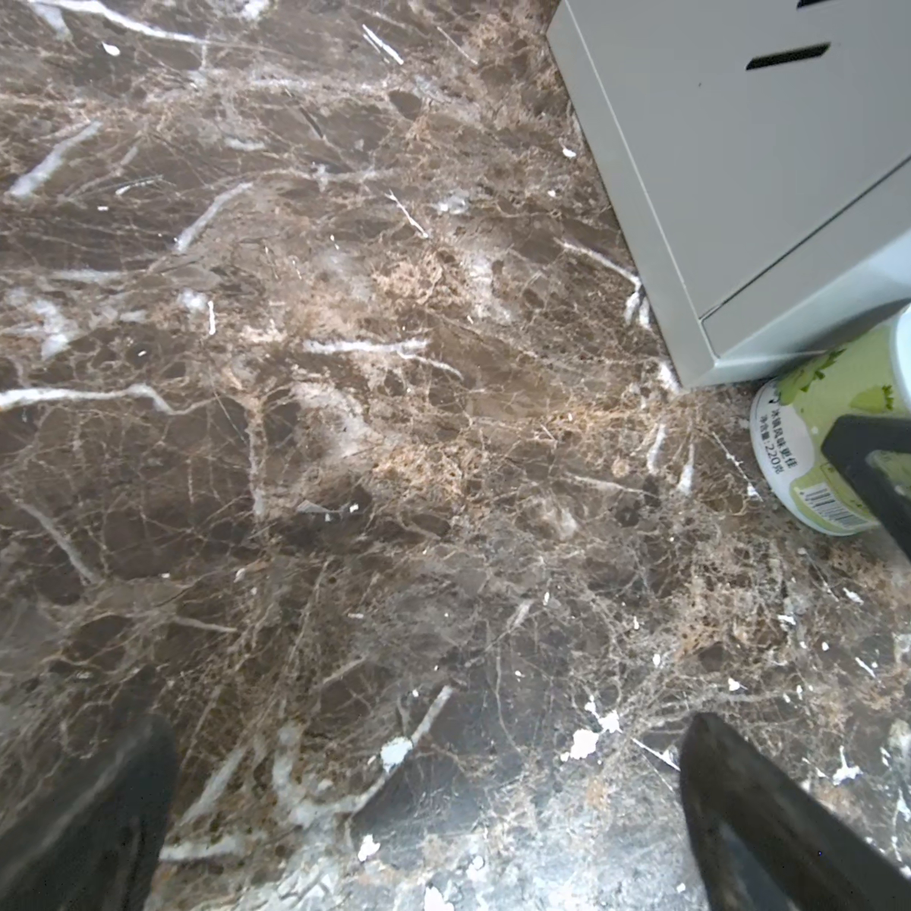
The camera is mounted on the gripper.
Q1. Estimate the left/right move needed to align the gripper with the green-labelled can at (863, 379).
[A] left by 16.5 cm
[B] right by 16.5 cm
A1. B

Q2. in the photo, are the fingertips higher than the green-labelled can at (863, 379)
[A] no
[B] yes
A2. A

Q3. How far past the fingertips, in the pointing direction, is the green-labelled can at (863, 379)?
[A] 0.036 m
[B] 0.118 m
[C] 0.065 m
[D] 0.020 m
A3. B

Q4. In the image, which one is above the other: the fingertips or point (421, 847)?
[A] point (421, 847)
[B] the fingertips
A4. B

